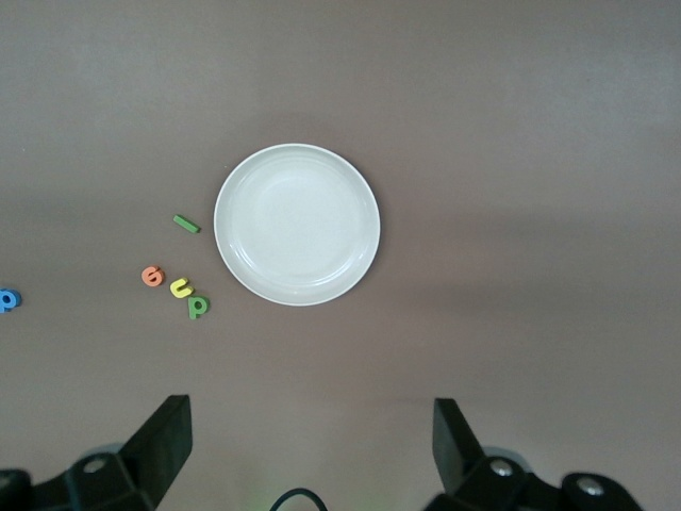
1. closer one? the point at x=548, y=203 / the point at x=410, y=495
The point at x=548, y=203
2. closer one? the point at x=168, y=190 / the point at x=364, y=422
The point at x=168, y=190
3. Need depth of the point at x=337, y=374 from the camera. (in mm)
Approx. 579 millimetres
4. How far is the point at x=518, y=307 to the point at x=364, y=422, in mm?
Approx. 273 millimetres
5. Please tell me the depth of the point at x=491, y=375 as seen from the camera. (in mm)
Approx. 574 millimetres
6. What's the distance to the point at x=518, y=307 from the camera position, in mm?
Approx. 544 millimetres
